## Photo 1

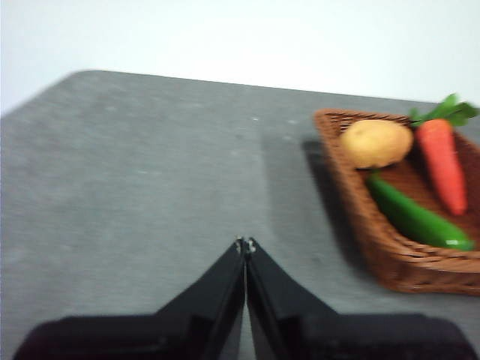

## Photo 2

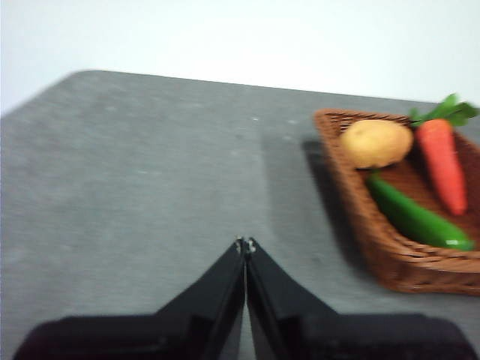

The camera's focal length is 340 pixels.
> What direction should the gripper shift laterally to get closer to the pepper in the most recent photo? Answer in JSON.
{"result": "right"}
